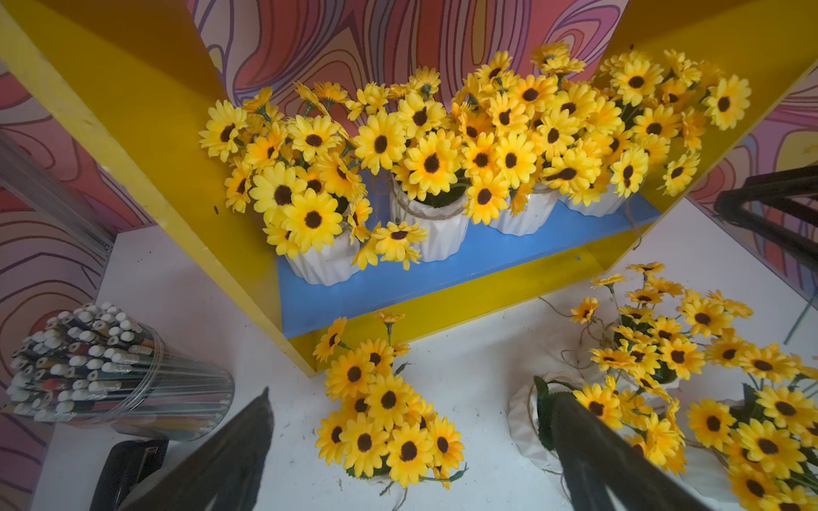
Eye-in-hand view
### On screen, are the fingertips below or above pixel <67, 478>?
above

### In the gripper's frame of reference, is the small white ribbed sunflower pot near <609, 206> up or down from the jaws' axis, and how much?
1.1 inches down

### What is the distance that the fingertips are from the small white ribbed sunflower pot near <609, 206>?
15.0 inches

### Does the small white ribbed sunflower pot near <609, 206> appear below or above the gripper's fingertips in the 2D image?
above

